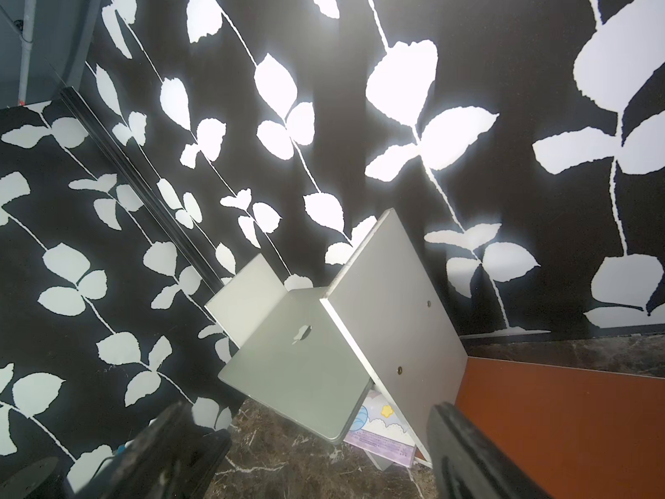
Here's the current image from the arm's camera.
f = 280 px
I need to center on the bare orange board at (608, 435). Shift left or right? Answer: right
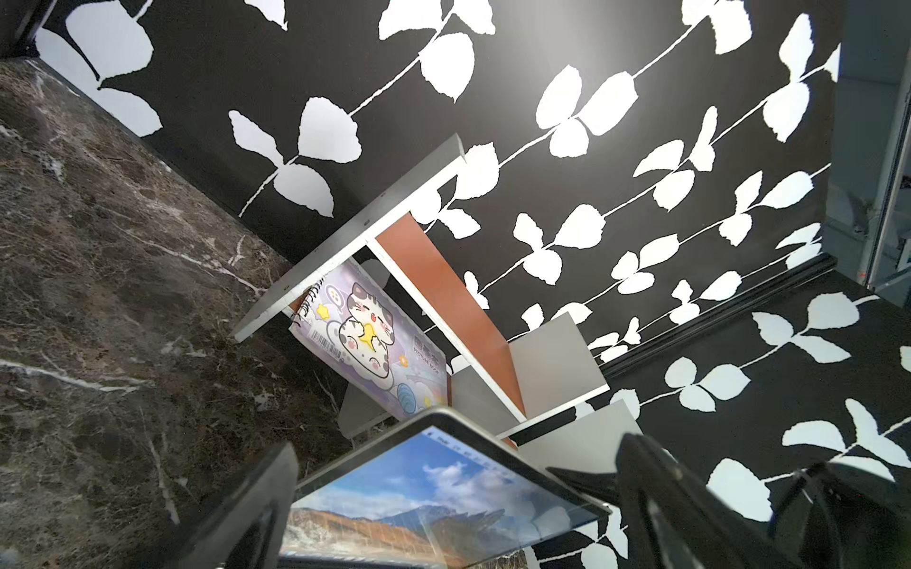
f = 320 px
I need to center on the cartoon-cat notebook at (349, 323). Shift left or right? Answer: left
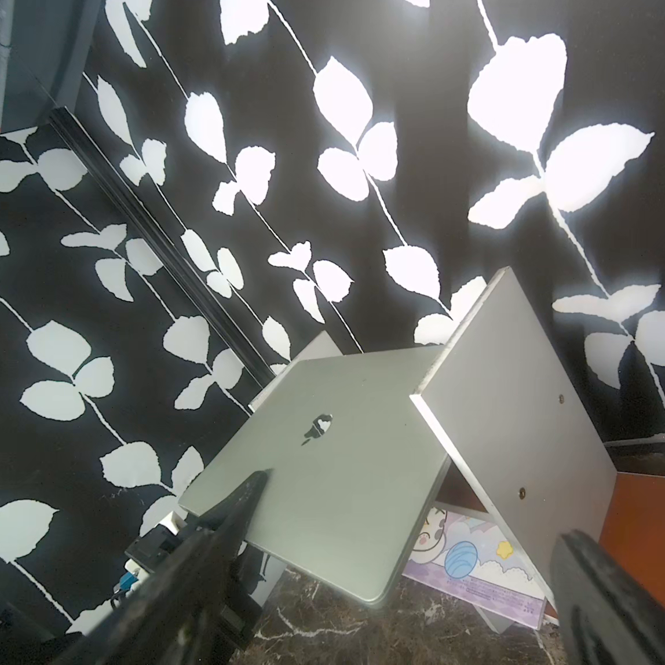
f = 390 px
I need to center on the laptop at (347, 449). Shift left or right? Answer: left
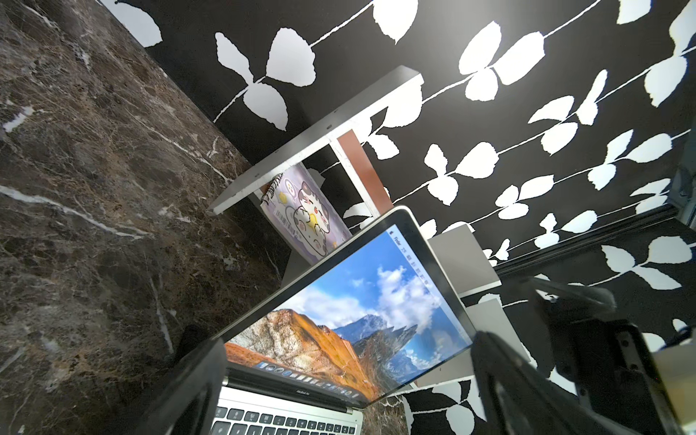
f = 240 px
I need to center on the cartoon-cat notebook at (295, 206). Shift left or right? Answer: left
